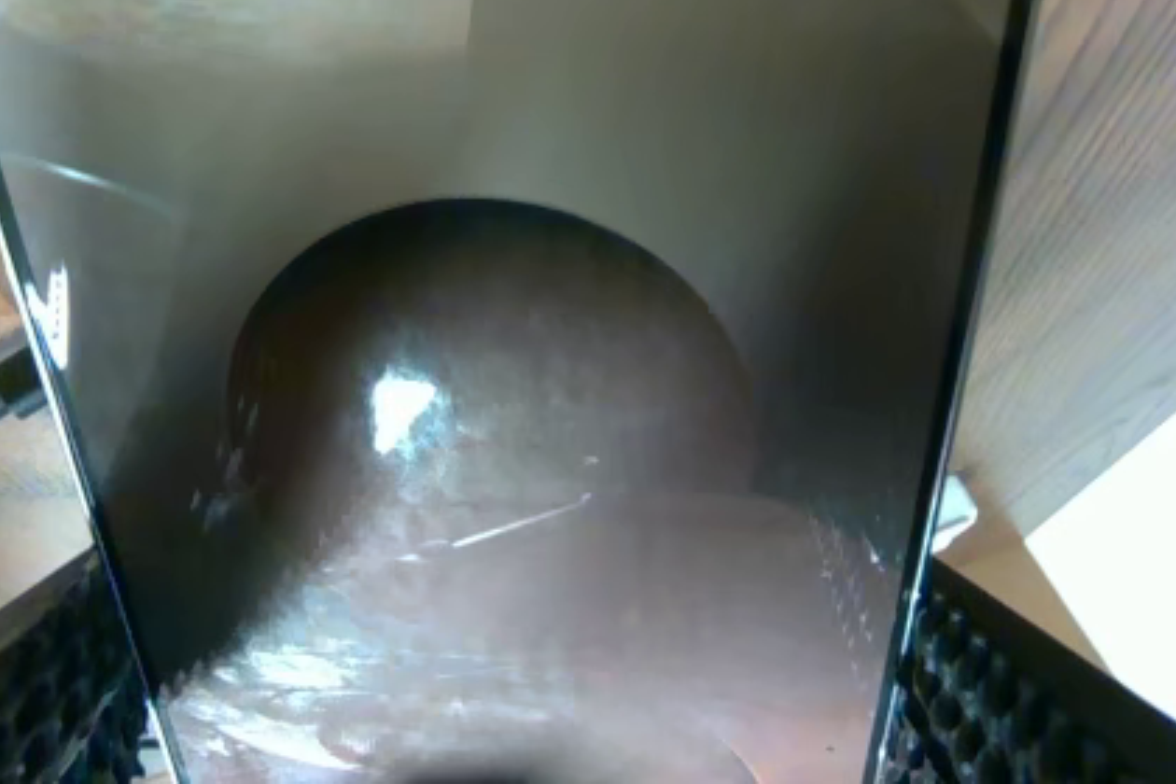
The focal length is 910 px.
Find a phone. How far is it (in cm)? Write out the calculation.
Location: (488, 79)
Edges: (12, 278), (978, 278)
Apparent span = 978 - 12 = 966 px
Real span ≈ 8.1 cm
Distance from the camera = focal length × real span / apparent span = 910 × 8.1 / 966 = 7.6 cm
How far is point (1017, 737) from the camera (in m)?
0.068
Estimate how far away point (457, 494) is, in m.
0.083
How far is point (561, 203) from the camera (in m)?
0.074
